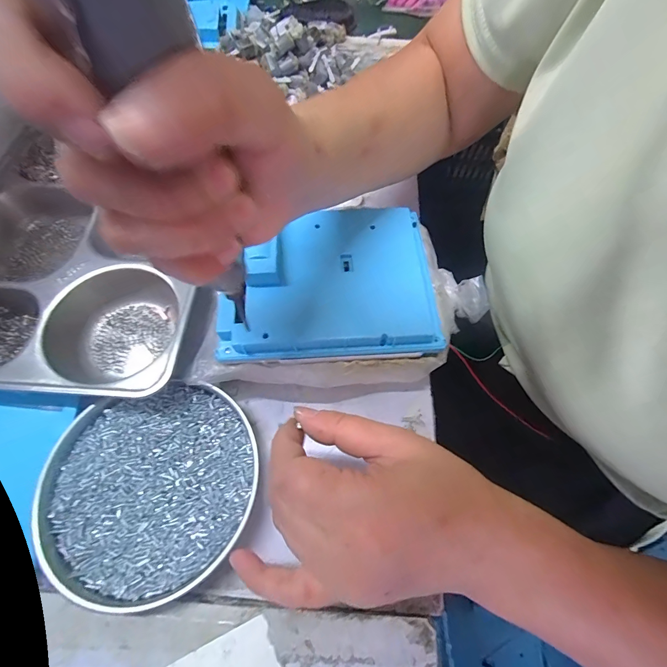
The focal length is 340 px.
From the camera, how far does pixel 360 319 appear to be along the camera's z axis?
0.798 feet

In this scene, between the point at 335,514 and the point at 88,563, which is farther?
the point at 88,563

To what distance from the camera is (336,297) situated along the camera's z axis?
9.94 inches

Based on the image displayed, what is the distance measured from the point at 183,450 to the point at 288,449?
0.121 meters

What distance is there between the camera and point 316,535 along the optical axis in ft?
0.483

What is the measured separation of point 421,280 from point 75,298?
0.277 m

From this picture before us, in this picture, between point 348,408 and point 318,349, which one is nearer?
point 318,349

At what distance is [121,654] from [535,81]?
1.361 feet

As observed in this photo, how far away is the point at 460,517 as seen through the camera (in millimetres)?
149

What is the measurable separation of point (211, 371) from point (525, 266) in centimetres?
22.6

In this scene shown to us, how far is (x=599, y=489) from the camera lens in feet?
1.022

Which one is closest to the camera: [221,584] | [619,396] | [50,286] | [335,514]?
[335,514]

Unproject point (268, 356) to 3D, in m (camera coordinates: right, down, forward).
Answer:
(-0.046, 0.016, 0.239)

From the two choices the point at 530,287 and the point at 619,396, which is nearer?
the point at 619,396

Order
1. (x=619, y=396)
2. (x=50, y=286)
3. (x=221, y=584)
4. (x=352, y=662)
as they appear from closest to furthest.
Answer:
(x=619, y=396) < (x=352, y=662) < (x=221, y=584) < (x=50, y=286)

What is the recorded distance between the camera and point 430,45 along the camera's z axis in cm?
25.9

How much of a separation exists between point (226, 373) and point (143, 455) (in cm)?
8.1

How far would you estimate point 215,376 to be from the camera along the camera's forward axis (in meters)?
0.244

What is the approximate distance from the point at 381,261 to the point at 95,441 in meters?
0.245

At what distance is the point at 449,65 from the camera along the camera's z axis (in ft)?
0.816

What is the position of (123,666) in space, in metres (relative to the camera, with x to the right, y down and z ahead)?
(-0.119, 0.190, 0.194)

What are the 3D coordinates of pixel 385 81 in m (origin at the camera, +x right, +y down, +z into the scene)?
(0.036, -0.176, 0.239)

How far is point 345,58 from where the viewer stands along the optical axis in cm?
45.9
